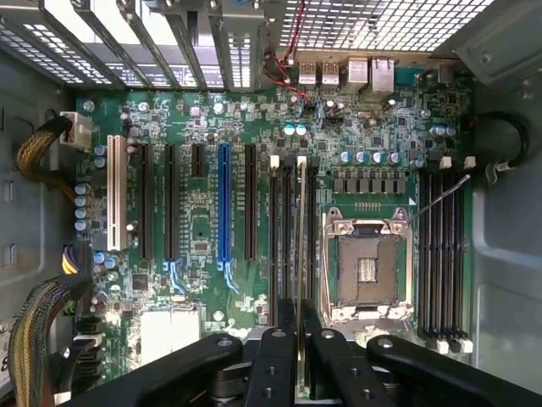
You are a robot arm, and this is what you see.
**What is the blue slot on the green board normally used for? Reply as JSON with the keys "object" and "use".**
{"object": "blue slot", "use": "plugging in an expansion card, such as a graphics card"}

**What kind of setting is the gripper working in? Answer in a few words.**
Inside an open computer case

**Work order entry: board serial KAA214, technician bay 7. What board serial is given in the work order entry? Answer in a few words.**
KAA214

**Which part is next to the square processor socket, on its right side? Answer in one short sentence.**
A group of long black memory slots is to the right of the processor socket.

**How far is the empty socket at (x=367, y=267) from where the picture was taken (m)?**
0.272 m

